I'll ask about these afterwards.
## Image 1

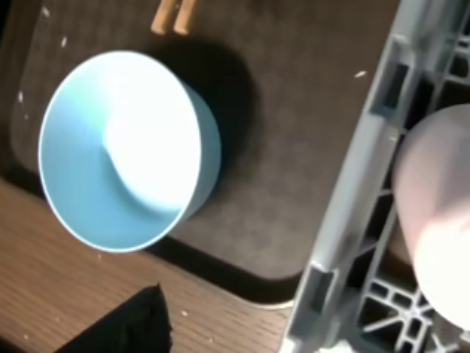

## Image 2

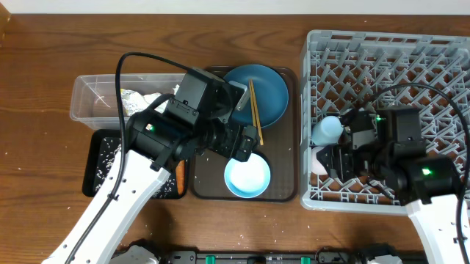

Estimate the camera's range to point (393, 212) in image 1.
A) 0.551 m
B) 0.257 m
B
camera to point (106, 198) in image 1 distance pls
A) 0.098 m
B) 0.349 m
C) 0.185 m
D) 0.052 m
B
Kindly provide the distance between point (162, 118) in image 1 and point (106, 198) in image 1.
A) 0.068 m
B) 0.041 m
A
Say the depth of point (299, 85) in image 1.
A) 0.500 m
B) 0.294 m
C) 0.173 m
B
